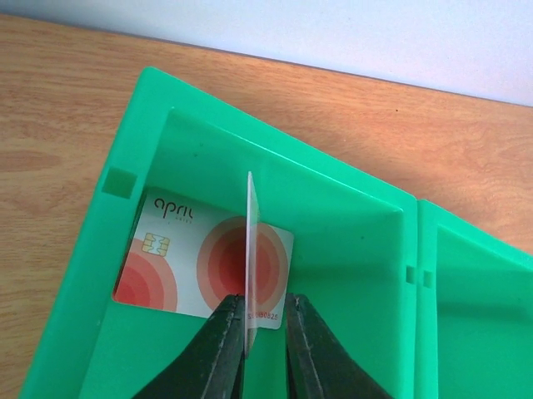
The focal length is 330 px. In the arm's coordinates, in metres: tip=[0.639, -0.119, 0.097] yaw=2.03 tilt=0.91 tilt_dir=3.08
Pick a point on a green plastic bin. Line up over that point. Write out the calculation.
Green plastic bin: at (184, 143)
Spot straight below the gripper: (186, 306)
Error right in the image ≈ -0.024 m
Error up in the image ≈ 0.054 m
Image right, in the arm's axes = (cos(yaw), sin(yaw)) = (cos(2.03), sin(2.03)) = (-0.443, 0.896)
Image up, in the arm's axes = (-sin(yaw), cos(yaw)) = (-0.896, -0.443)
Move = error right · image right + error up · image up = -0.024 · (-0.443, 0.896) + 0.054 · (-0.896, -0.443) = (-0.038, -0.045) m
Goal = tip + move = (0.639, -0.119) + (-0.038, -0.045) = (0.601, -0.164) m
Distance to move = √((-0.038)² + (-0.045)²) = 0.059 m
Already lined up (within 0.02 m)? 0.059 ≥ 0.02, so no
